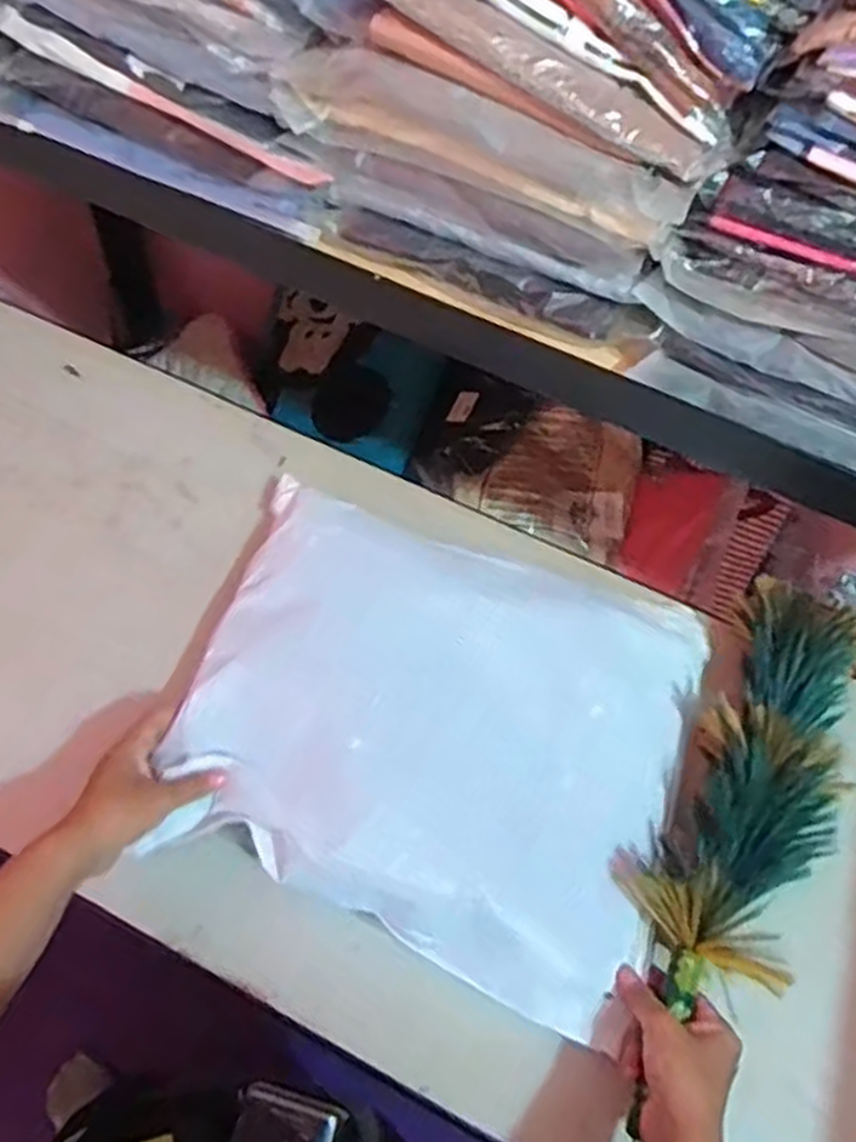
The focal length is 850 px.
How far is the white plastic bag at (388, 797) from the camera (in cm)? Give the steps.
Opposite edges: (156, 749), (639, 959)
Actual span ≈ 40.6 cm
Span in the image = √((639 - 156)² + (959 - 749)²) = 527 px
Depth = focal length · actual span / span in the image = 850 · 40.6 / 527 = 65.5 cm
